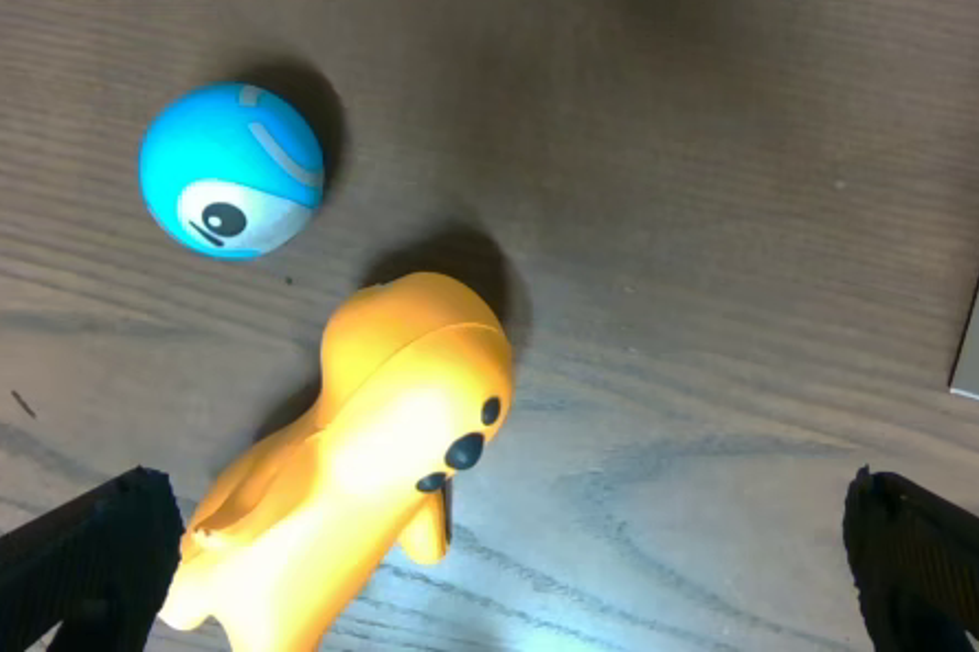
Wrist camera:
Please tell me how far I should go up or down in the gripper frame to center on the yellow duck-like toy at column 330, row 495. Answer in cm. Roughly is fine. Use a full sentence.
The TCP, moving up or down in the gripper's frame to center on the yellow duck-like toy at column 330, row 495, needs to go 8 centimeters down.
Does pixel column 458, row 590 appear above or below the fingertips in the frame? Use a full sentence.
In the frame, pixel column 458, row 590 is below the fingertips.
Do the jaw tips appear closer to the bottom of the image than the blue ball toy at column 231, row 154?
Yes.
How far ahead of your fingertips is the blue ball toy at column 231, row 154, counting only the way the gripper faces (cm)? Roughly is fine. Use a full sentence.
To be level with the blue ball toy at column 231, row 154, the gripper must still advance 14 centimeters.
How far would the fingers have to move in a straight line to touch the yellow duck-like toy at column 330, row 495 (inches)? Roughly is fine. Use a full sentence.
The yellow duck-like toy at column 330, row 495 lies roughly 5 inches from the fingertips.
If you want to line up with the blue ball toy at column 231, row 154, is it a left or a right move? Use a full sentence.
The blue ball toy at column 231, row 154 lies to the gripper's left.
